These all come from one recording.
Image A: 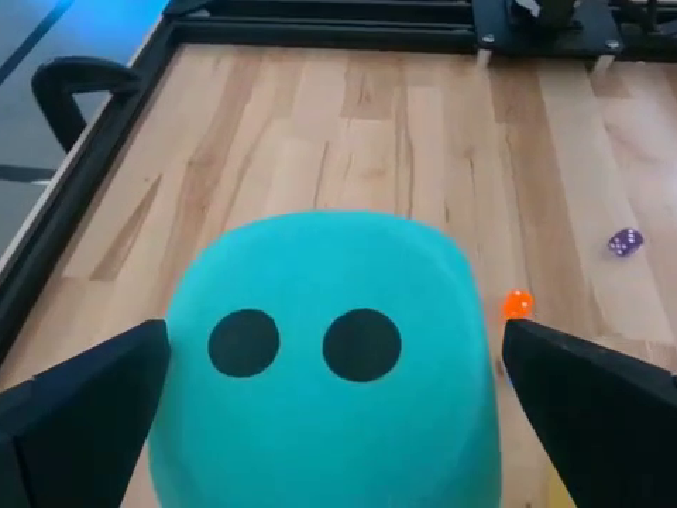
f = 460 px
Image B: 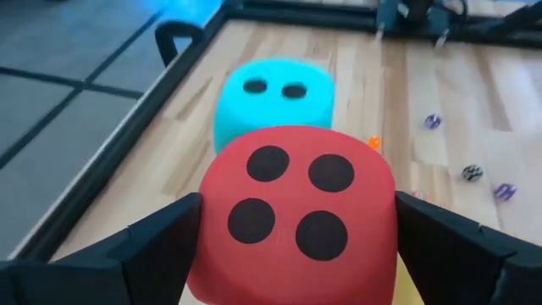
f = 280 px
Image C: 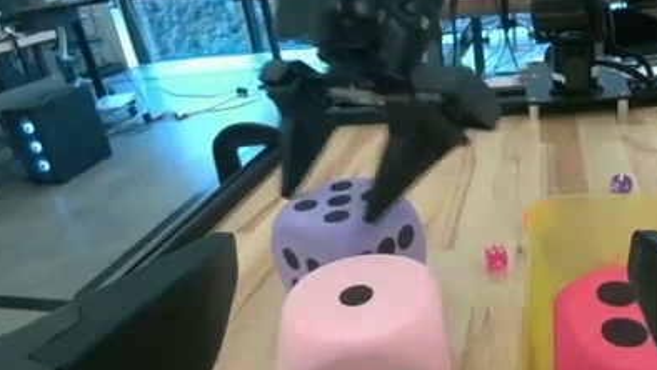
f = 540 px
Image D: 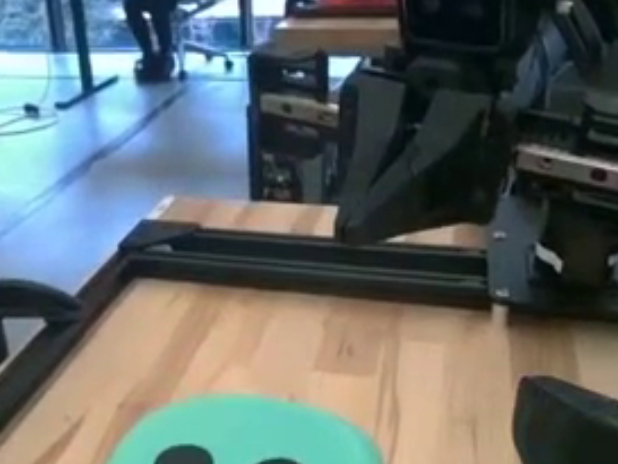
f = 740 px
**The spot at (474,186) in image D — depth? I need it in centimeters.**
Roughly 32.6cm.

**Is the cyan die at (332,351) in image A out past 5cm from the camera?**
Yes.

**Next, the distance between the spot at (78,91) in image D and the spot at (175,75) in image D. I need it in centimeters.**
Roughly 70.7cm.

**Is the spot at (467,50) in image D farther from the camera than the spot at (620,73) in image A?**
No.

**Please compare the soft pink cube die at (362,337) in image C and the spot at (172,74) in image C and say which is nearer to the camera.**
The soft pink cube die at (362,337) in image C.

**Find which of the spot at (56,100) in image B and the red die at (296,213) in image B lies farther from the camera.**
The spot at (56,100) in image B.

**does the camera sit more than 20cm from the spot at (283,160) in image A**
Yes.

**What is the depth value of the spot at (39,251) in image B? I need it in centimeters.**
Roughly 27.6cm.

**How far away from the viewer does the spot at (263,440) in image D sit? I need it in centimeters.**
Roughly 21.6cm.

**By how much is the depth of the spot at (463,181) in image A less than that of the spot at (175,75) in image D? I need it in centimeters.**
472.4cm.

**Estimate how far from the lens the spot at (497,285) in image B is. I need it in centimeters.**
Roughly 6.0cm.

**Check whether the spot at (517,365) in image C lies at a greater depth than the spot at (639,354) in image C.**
Yes.

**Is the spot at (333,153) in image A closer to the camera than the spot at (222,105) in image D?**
Yes.

